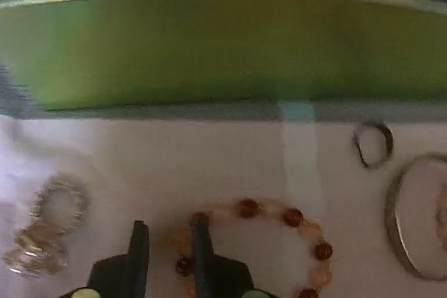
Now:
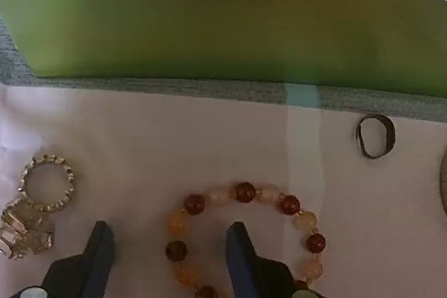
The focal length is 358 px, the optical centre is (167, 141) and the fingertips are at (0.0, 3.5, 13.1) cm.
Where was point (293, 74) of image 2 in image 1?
[289, 91]
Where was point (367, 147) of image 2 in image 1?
[365, 156]
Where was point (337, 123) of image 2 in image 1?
[333, 136]
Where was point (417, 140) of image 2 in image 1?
[417, 145]
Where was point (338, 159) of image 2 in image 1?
[337, 171]
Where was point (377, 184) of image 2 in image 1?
[378, 191]
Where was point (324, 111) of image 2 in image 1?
[319, 126]
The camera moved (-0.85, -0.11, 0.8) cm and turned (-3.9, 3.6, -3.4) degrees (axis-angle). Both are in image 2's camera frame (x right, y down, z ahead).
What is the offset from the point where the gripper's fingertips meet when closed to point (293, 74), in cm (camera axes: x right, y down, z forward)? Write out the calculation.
In image 1: (289, 91)
Lens distortion: too large to triangulate
Depth ≈ 13.6 cm
Right of the camera ≈ 5.1 cm
Down from the camera ≈ -2.7 cm
From the fingertips = (right, down, depth) − fingertips = (5.1, -2.7, 13.6) − (0.0, 3.5, 13.1) = (5.1, -6.2, 0.5) cm
Would the fingertips close on that exact spot? no
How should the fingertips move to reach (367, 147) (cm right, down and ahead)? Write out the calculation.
In image 1: (365, 156)
Lens distortion: large, but it mostly cancels out here
Without the rotation = (365, 156) rotated by (3.9, -3.6, 3.4) degrees = (336, 142)
Parallax in x = 336 − 367 = -31 px
Pixels from centre = 336 − 167 = 169 px
Depth = (focal length × move right − pixels from centre × move ahead) / parallax = (358 × (-0.85) − 169 × 0.8) / (-31) = (-304.3 − 135.2) / (-31) = -439.5 / (-31) = 14.2 cm
Right of the camera ≈ 9.0 cm
Down from the camera ≈ 0.3 cm
From the fingertips = (right, down, depth) − fingertips = (9.0, 0.3, 14.2) − (0.0, 3.5, 13.1) = (9.0, -3.2, 1.1) cm
Would the fingertips close on that exact spot? no
